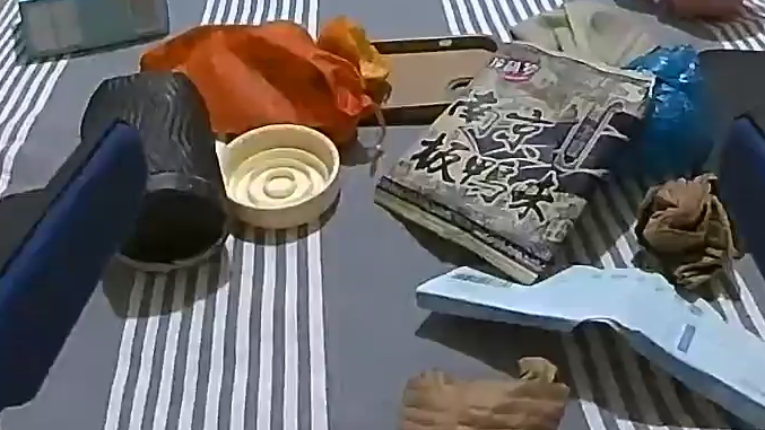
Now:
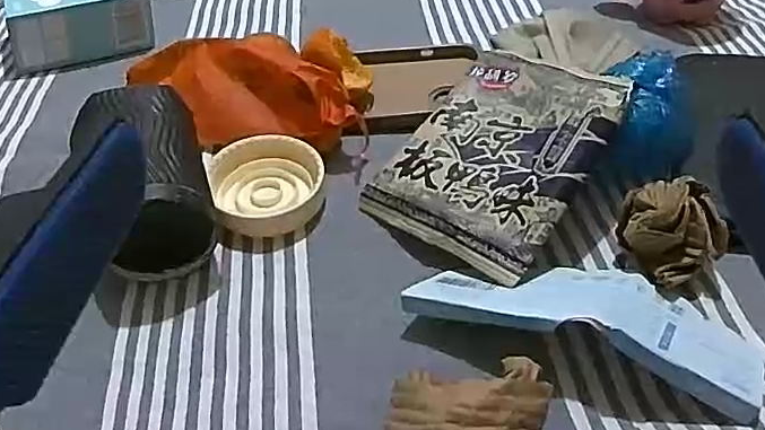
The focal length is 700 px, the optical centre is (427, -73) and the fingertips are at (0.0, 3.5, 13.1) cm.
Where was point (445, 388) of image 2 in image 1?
[459, 388]
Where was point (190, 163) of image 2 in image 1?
[202, 152]
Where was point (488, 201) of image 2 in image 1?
[506, 196]
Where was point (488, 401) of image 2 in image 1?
[503, 403]
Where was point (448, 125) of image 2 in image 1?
[466, 117]
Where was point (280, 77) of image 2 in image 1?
[296, 65]
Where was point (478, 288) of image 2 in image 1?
[494, 285]
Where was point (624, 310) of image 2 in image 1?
[642, 311]
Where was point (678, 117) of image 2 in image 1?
[700, 114]
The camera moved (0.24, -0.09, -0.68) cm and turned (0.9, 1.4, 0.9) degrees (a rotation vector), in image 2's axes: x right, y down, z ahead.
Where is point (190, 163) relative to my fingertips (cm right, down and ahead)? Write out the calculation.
Match in image 1: (202, 152)
Lens distortion: too large to triangulate
Estimated depth ≈ 28.3 cm
Right of the camera ≈ -10.4 cm
Down from the camera ≈ 10.4 cm
Offset = (right, down, depth) − fingertips = (-10.4, 10.4, 28.3) − (0.0, 3.5, 13.1) = (-10.4, 6.9, 15.2) cm
Between the fingers? no
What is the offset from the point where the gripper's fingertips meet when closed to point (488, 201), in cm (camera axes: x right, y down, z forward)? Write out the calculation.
Match in image 1: (506, 196)
Lens distortion: too large to triangulate
Estimated depth ≈ 29.0 cm
Right of the camera ≈ 2.7 cm
Down from the camera ≈ 12.1 cm
Offset = (right, down, depth) − fingertips = (2.7, 12.1, 29.0) − (0.0, 3.5, 13.1) = (2.7, 8.6, 15.9) cm
Between the fingers? no
